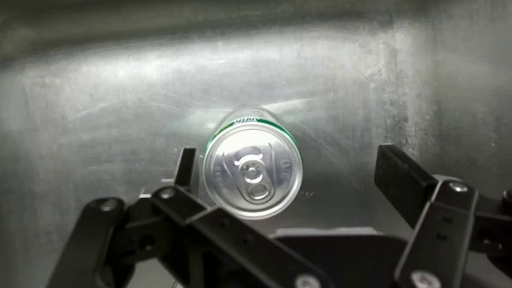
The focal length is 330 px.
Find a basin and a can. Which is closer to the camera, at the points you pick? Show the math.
Basin: pixel (99, 57), depth: about 27.2 cm
Can: pixel (252, 160), depth: about 17.6 cm
Compare the depths: 17.6 < 27.2
Answer: can
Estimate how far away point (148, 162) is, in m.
0.278
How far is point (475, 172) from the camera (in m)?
0.220
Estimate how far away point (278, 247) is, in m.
0.082
